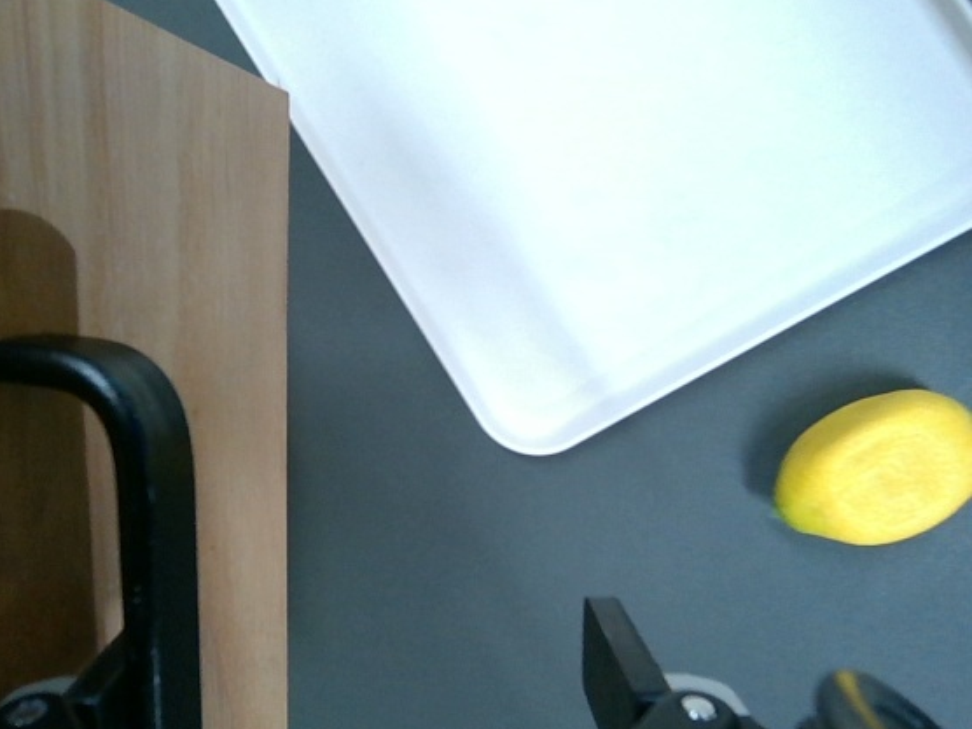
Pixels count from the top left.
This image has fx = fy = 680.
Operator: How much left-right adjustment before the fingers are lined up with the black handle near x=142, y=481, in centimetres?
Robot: 3.6 centimetres left
